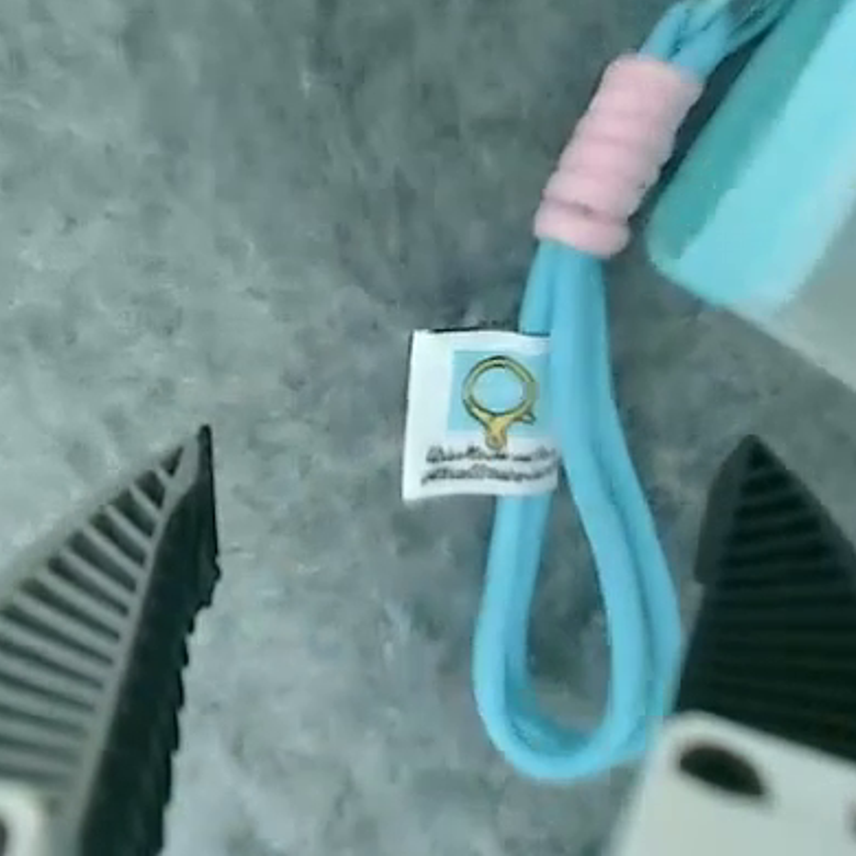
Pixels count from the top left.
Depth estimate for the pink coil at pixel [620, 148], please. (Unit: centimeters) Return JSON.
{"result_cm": 15.4}
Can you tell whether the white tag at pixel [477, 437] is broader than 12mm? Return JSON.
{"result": true}
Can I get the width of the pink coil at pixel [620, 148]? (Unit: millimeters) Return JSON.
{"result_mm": 14}
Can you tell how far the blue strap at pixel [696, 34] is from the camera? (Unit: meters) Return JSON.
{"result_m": 0.156}
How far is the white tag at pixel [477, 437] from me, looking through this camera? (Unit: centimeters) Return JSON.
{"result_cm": 17.3}
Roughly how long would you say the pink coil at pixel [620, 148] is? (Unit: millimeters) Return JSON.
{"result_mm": 31}
